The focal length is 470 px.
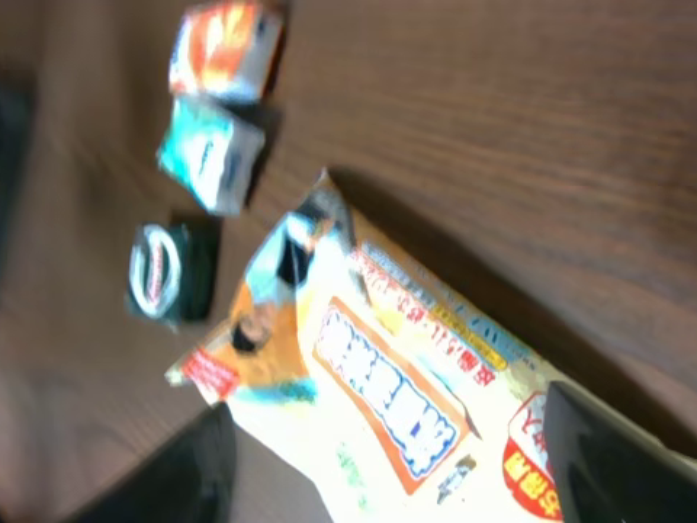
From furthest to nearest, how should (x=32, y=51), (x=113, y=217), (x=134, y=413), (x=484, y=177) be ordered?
(x=32, y=51), (x=113, y=217), (x=134, y=413), (x=484, y=177)

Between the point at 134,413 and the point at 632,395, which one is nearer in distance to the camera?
the point at 632,395

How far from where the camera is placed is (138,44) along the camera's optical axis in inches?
15.92

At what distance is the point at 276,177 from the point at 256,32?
8.7cm

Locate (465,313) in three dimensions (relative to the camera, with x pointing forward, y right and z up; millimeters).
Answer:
(179, 45, -20)

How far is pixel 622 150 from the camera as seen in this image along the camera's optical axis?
0.178 m

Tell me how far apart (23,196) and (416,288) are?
50.7 centimetres

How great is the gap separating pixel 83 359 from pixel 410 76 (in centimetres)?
36.5

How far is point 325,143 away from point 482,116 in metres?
0.093

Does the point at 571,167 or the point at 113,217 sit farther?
the point at 113,217

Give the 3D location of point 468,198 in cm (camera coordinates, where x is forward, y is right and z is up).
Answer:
(21.5, 5.6, 2.9)

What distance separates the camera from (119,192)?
1.324 ft

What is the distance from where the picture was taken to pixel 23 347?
494mm

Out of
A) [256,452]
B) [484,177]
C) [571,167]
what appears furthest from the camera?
[256,452]

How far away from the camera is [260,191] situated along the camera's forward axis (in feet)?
0.984

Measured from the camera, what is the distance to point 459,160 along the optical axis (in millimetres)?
219

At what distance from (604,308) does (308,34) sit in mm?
227

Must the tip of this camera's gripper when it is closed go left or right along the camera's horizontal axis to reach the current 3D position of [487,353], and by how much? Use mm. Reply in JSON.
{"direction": "right", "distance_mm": 45}

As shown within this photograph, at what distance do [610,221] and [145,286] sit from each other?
28.3cm

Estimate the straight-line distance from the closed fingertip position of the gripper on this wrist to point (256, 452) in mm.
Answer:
214

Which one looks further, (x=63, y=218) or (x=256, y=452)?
(x=63, y=218)

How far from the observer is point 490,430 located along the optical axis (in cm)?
16.2

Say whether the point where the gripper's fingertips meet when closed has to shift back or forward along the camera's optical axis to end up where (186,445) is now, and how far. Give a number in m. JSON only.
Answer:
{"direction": "back", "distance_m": 0.019}

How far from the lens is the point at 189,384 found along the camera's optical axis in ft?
1.078

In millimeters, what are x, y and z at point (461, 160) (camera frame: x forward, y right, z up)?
(219, 53, 48)

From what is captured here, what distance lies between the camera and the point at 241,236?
30.7cm

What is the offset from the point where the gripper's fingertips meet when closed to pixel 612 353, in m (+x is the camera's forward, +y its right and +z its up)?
(0.080, 0.096, -0.001)
